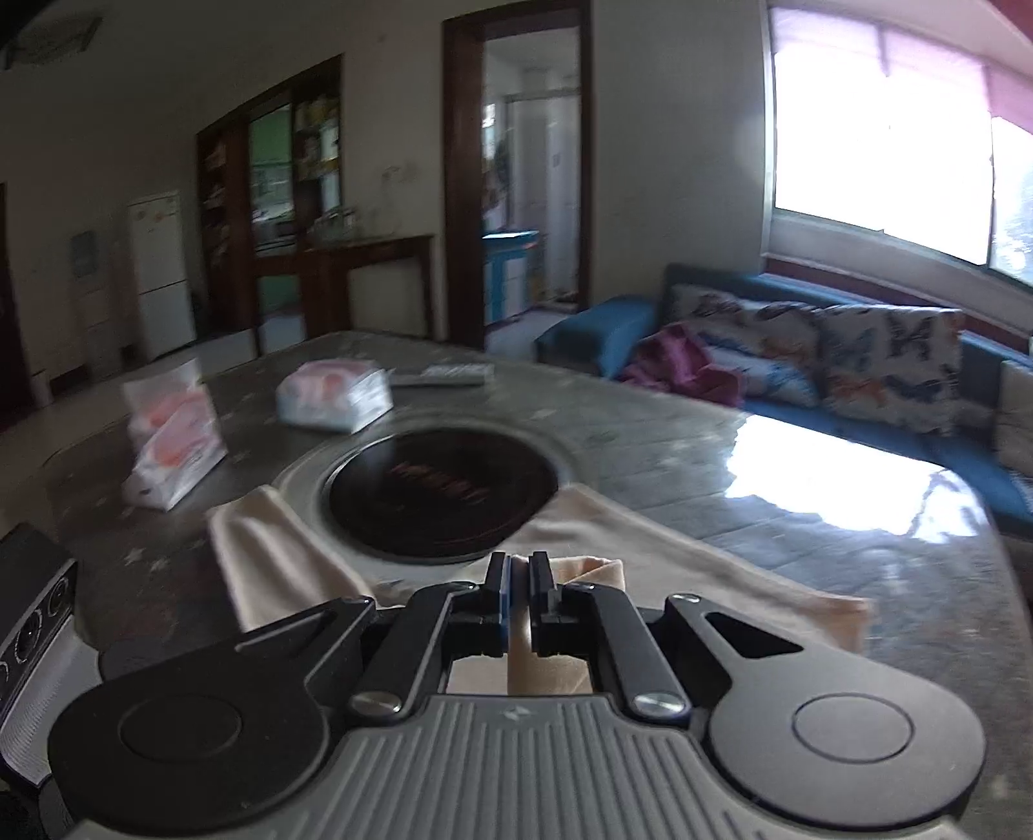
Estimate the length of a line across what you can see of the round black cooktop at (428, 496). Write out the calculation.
Actual span ≈ 22.3 cm
Endpoints: (326, 505), (557, 486)
Span in the image = √((557 − 326)² + (505 − 486)²) = 232 px
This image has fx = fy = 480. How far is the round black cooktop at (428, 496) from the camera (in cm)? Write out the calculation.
Distance = focal length × actual span ÷ span in the image = 480 × 22.3 ÷ 232 = 46.1 cm
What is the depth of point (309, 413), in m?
0.538
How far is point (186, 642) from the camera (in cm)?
26.7
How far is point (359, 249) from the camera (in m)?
2.077
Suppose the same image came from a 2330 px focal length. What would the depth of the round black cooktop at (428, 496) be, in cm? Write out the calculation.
Distance = focal length × actual span ÷ span in the image = 2330 × 22.3 ÷ 232 = 224.0 cm
